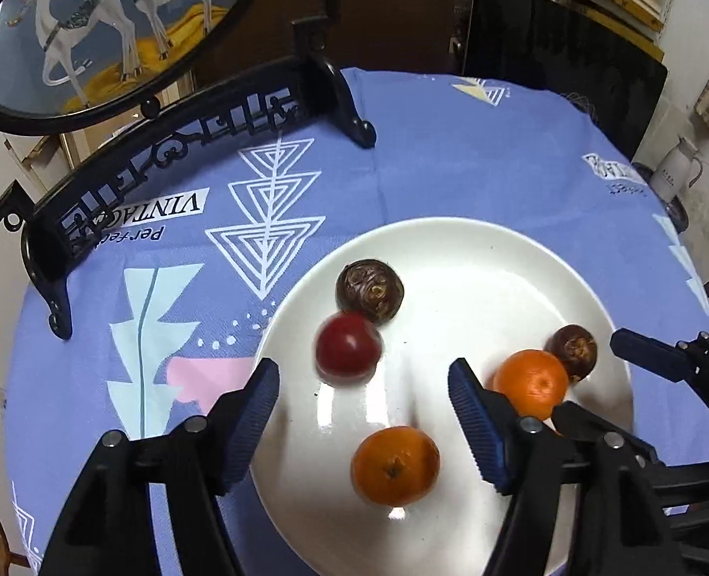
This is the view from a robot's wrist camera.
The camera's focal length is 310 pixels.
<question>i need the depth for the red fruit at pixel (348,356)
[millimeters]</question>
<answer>Depth: 160 millimeters.</answer>
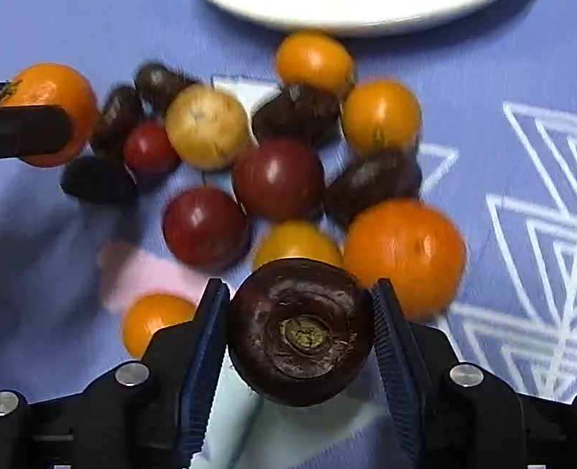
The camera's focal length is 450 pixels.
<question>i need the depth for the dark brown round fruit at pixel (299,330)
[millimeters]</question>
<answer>Depth: 113 millimeters.</answer>
